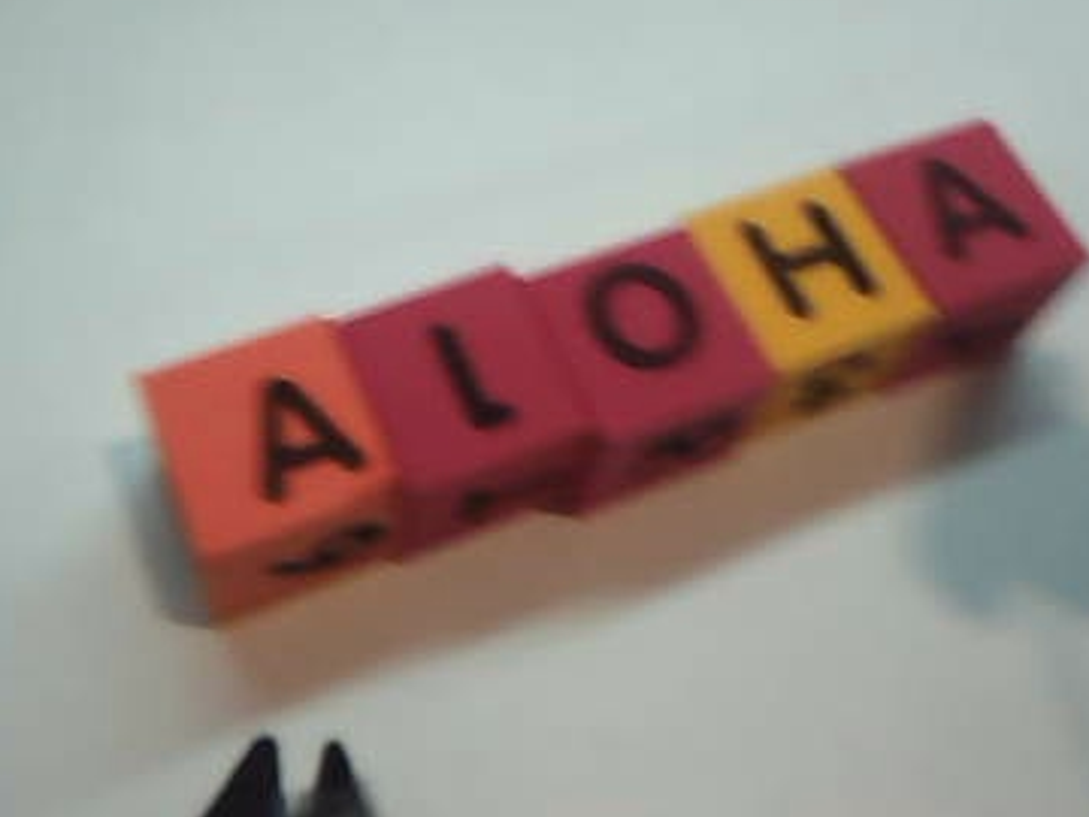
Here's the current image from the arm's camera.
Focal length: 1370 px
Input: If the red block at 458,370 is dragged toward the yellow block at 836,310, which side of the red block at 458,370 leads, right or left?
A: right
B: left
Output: A
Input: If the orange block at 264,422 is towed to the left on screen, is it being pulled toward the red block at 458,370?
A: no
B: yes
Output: A
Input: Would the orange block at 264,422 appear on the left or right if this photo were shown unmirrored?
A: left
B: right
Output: A
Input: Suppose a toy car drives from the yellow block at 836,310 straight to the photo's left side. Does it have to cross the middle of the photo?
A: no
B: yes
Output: B
